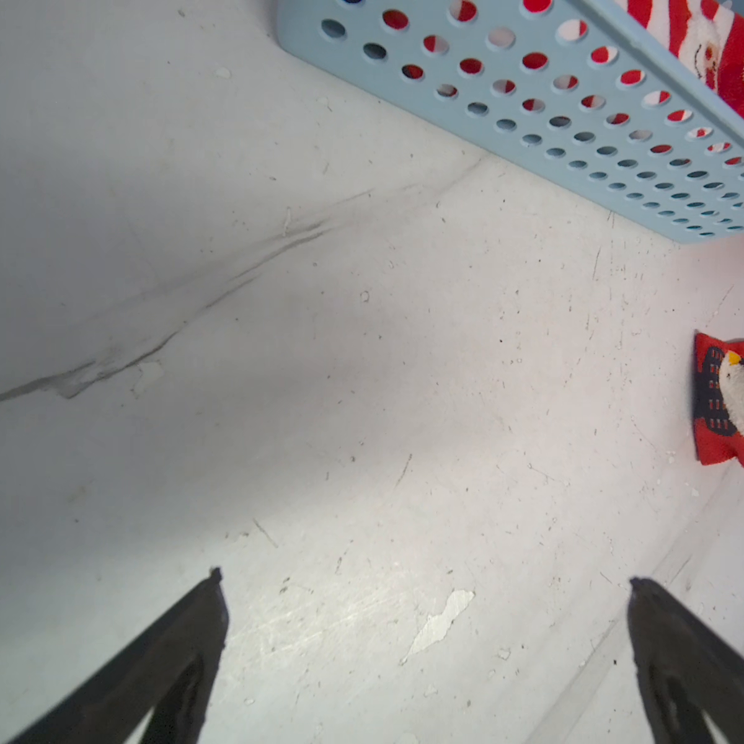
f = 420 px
**Question:** Before grasping the blue basket at (x=700, y=187), what lateral and vertical alignment move is needed, in cm? A rough figure will do.
**Answer:** Right: 13 centimeters, up: 7 centimeters.

**Question:** I need the approach-axis distance from the fingertips to the blue basket at (x=700, y=187). Give it in cm. A rough figure will do.
**Answer:** 15 centimeters.

